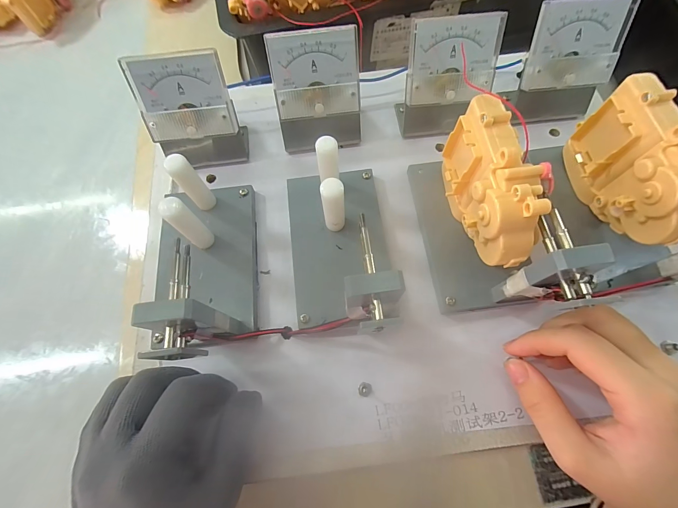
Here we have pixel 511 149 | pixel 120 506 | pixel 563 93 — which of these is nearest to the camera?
pixel 120 506

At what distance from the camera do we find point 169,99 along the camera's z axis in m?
0.229

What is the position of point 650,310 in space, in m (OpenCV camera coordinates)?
(0.217, 0.039, 0.220)

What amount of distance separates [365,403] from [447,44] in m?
0.257

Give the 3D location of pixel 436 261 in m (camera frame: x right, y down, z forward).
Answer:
(0.072, 0.006, 0.234)

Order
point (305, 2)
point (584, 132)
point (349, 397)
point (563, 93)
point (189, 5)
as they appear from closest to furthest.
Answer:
point (349, 397), point (584, 132), point (563, 93), point (305, 2), point (189, 5)

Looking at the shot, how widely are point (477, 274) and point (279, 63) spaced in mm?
205

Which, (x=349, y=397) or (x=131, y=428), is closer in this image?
(x=131, y=428)

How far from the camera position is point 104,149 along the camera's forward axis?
37.7 cm

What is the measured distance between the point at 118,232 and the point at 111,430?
0.839ft

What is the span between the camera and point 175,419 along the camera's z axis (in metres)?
0.166

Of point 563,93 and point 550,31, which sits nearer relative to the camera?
point 550,31

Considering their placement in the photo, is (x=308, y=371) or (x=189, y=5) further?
(x=189, y=5)

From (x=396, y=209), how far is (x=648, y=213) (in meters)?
0.151

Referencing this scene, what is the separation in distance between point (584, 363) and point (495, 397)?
59 millimetres

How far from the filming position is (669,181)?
16.9 centimetres

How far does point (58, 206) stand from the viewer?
337mm

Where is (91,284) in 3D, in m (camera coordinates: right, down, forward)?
(-0.254, 0.031, 0.325)

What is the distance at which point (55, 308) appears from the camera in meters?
0.304

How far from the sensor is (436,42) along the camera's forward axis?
0.744 ft

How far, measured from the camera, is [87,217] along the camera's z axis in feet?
1.109

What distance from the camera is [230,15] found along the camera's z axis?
1.002 ft

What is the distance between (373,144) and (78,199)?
323mm
